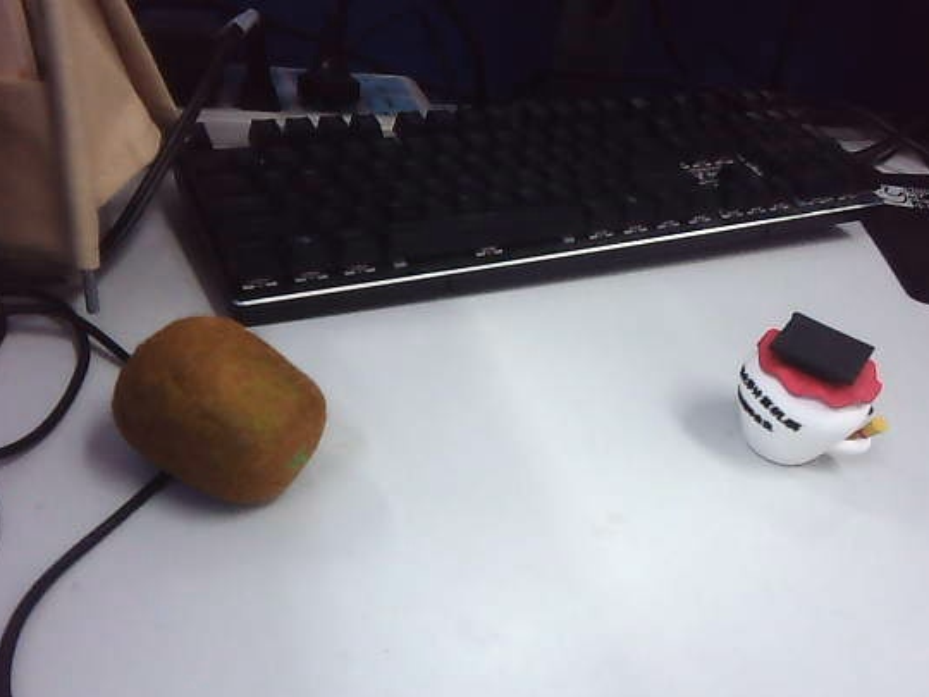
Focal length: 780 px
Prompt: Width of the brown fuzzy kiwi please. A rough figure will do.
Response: 7 cm

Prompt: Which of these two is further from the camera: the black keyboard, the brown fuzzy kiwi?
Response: The black keyboard

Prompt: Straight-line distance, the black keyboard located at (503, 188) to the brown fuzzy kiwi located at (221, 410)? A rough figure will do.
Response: 23 cm

